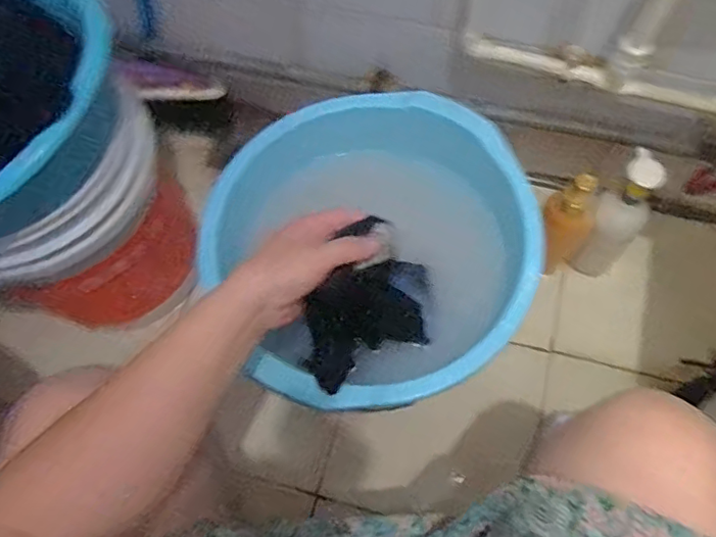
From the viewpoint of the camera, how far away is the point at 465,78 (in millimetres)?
840

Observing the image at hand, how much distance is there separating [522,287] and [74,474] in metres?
0.401

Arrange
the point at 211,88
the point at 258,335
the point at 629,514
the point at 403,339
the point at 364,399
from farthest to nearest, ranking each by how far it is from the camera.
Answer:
the point at 211,88 > the point at 403,339 > the point at 364,399 > the point at 258,335 > the point at 629,514

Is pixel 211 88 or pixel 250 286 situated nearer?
pixel 250 286

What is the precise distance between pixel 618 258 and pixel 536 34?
406 mm

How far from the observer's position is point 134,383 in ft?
1.320

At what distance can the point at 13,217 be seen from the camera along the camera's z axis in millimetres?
581

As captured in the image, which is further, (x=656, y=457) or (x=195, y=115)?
(x=195, y=115)

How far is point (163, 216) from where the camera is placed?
1138 millimetres

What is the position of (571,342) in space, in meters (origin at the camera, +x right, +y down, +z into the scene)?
(0.357, 0.124, 0.933)

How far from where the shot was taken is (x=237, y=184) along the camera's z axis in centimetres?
64.8

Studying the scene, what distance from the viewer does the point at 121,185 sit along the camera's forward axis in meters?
0.678

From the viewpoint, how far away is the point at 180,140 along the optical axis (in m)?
1.071

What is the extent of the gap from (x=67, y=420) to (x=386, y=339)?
32.5 cm

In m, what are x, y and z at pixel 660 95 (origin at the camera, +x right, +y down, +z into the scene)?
(0.391, -0.224, 0.712)

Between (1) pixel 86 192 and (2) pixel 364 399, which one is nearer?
(2) pixel 364 399

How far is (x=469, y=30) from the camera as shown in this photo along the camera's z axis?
715mm

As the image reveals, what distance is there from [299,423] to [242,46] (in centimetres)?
65.3

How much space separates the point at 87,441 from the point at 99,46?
39.0 centimetres

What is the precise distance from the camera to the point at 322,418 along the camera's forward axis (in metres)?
0.888

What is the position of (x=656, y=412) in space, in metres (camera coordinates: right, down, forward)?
(0.217, 0.105, 0.401)

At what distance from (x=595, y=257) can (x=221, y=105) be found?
71.8 centimetres

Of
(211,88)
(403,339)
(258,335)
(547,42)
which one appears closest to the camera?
(258,335)
